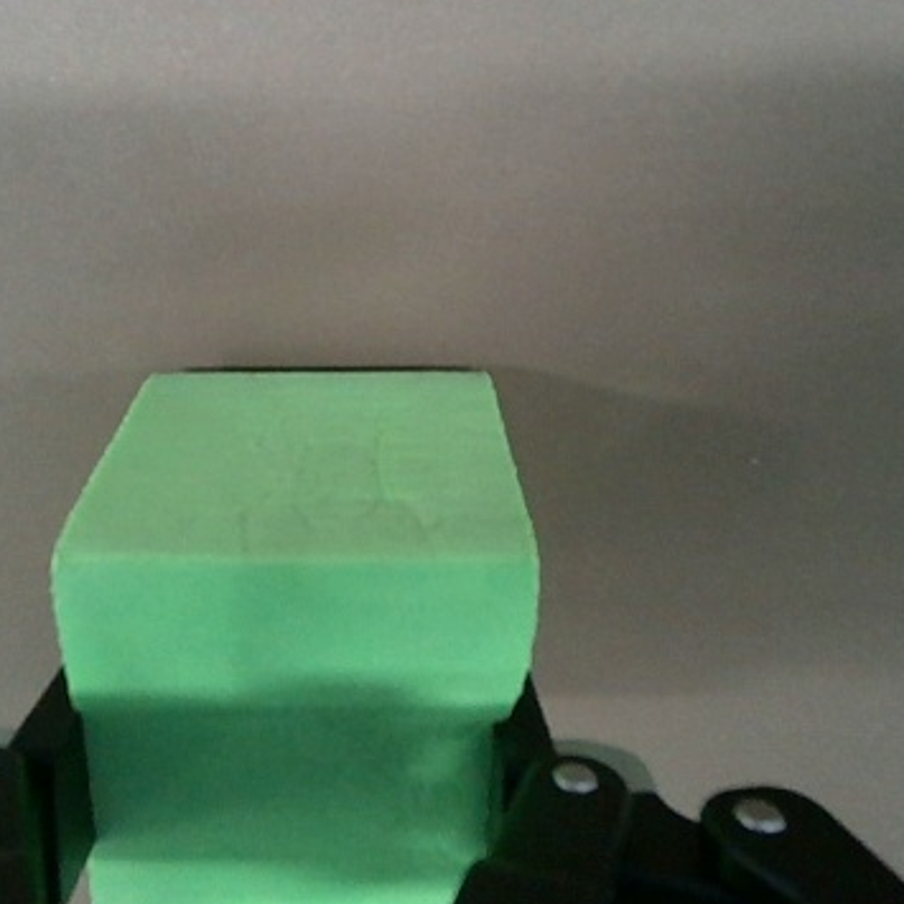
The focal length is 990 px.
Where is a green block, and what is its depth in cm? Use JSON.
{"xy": [294, 558], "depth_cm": 11.5}
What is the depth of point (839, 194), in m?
0.161
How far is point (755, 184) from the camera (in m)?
0.161
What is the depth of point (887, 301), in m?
0.168
